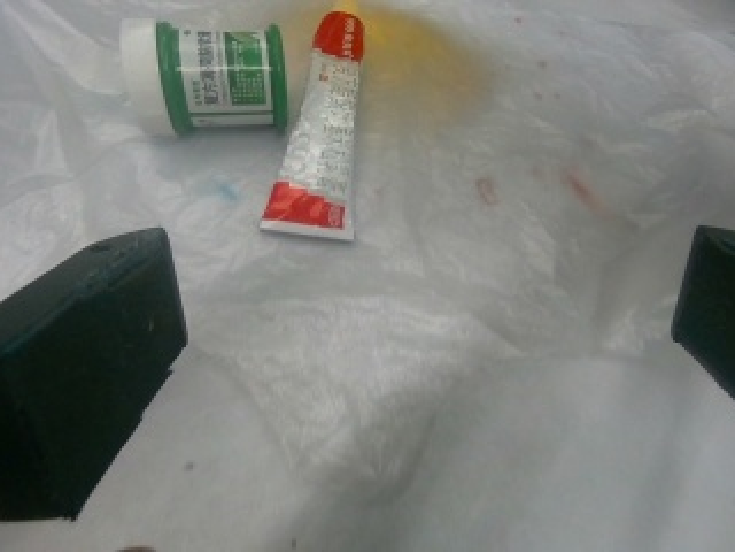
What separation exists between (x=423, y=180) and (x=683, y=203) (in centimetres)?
12.3

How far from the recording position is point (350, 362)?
0.164 m

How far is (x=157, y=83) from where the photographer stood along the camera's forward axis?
0.587 feet

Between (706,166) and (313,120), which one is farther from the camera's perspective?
(706,166)

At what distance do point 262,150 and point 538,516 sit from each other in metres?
0.165

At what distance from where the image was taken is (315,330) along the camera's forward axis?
0.169 metres

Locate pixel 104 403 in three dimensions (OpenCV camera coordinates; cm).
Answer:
(-3.2, 1.6, 6.4)

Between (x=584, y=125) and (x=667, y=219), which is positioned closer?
(x=667, y=219)

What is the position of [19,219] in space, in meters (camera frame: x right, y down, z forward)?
(-0.117, -0.019, 0.177)

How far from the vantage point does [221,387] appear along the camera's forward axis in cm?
15.6

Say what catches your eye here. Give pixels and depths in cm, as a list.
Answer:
- jar [210,79]: 18.2 cm
- bag [492,380]: 16.6 cm

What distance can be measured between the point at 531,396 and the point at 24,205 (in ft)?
0.609

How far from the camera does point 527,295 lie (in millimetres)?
185

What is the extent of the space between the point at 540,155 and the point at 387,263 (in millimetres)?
97

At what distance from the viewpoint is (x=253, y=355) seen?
0.162 meters

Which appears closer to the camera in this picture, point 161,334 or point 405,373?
point 161,334

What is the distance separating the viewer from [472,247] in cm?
19.3

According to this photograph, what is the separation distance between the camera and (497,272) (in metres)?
0.188
